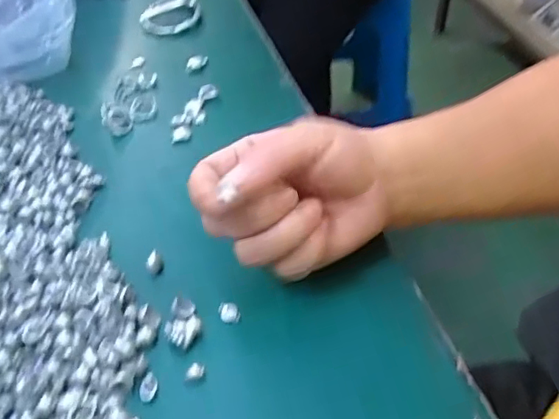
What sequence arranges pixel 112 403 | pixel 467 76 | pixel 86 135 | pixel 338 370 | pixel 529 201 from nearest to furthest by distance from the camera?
pixel 112 403 < pixel 338 370 < pixel 529 201 < pixel 86 135 < pixel 467 76

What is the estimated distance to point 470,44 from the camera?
1.803m

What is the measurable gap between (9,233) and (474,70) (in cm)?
161.3

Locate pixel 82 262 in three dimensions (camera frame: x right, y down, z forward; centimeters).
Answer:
(-11.7, 3.2, 31.8)

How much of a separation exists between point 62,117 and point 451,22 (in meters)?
1.590

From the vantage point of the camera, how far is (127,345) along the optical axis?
10.96 inches

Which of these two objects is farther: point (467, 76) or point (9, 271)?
point (467, 76)

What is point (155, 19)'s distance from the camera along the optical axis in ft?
1.707

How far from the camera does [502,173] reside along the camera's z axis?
1.048 ft

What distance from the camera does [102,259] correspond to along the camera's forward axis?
1.066 feet

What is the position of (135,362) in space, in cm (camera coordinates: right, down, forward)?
(-7.3, 7.7, 27.4)

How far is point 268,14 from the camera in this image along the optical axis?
40.68 inches

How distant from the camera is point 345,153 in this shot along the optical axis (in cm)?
28.2

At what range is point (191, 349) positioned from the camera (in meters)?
0.286

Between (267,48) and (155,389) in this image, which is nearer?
(155,389)

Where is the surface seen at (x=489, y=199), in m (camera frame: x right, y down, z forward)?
(0.117, -0.006, 0.328)

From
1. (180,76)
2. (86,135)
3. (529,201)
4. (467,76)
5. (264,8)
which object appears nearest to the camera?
(529,201)

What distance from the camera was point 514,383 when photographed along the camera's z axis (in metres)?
0.405

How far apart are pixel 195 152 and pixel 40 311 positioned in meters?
0.164

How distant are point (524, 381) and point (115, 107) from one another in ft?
1.159

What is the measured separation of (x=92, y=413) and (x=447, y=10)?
173.8cm

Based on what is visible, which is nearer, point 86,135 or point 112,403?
point 112,403

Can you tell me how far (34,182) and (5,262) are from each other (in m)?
0.076
